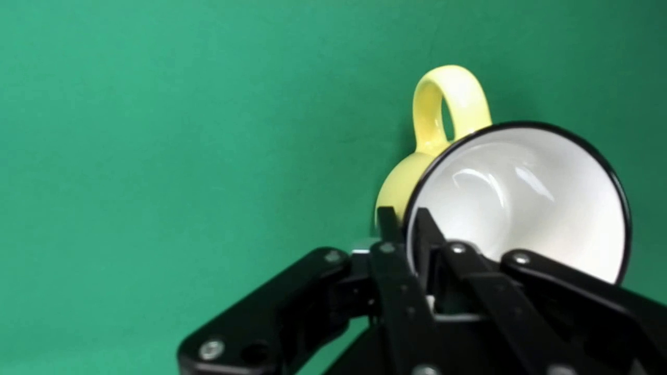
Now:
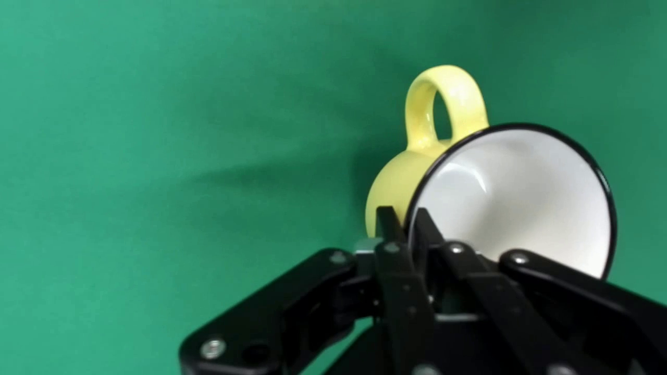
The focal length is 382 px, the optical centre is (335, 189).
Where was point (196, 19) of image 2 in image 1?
[327, 156]
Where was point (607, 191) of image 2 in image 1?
moved
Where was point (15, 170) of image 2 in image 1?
[184, 304]
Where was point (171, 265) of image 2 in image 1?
out of view
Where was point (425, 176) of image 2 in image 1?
moved
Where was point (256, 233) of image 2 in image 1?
hidden
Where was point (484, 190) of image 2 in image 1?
moved
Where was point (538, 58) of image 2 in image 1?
out of view
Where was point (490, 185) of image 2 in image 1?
moved
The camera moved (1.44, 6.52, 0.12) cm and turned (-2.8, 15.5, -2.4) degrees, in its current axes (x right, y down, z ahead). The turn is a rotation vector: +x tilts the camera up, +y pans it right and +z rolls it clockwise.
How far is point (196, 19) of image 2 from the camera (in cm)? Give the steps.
Match in image 1: (327, 156)
Lens distortion: small
Corrected for the turn = (327, 156) rotated by (2.8, -15.5, 2.4) degrees = (222, 133)
Disparity in y = 133 - 19 = 114 px
Pixels from centre = 133 - 189 = -56 px
Depth = (focal length * move down - pixels from centre * move ahead) / disparity = (382 * 6.52 - (-56) * 0.12) / 114 = (2490.64 - (-6.72)) / 114 = 2497.36 / 114 = 21.9 cm
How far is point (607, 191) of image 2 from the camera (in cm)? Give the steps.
Match in image 1: it moved, so can't triangulate
Depth by eye ≈ 14.6 cm
